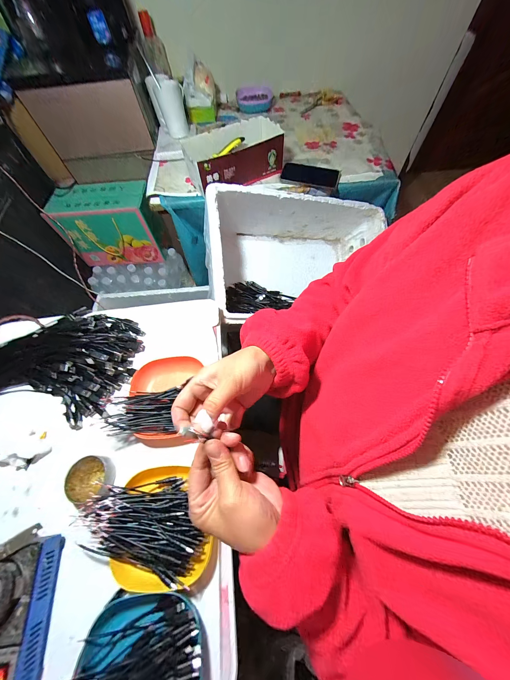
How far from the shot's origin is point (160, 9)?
70.4 cm

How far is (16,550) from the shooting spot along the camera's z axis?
0.306 m

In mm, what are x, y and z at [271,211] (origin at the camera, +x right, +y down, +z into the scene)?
(48, -366, 663)

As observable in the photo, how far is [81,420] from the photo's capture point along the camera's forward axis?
16.44 inches

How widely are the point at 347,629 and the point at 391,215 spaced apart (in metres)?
0.874

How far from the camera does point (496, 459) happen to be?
151mm

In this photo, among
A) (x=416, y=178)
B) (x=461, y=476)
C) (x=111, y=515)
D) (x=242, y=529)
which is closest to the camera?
(x=461, y=476)

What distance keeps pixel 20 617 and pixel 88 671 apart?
0.338 ft

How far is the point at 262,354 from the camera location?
0.922 feet

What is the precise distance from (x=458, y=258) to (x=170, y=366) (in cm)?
42.1

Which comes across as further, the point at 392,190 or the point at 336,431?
the point at 392,190

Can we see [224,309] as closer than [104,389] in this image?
No

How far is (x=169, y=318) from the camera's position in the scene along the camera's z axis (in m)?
0.509

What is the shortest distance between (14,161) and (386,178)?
3.534 ft

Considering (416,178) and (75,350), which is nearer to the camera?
(75,350)

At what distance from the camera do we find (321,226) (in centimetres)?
74.1

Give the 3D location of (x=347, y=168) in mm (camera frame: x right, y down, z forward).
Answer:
(269, -500, 677)

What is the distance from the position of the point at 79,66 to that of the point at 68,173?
28.4 centimetres

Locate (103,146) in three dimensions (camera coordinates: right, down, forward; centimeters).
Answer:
(-49.7, -63.9, 76.5)

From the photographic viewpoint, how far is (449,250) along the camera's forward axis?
18.6 centimetres

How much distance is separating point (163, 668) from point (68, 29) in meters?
1.289

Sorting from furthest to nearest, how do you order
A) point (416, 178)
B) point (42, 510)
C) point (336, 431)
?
point (416, 178)
point (42, 510)
point (336, 431)

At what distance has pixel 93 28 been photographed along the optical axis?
613 millimetres
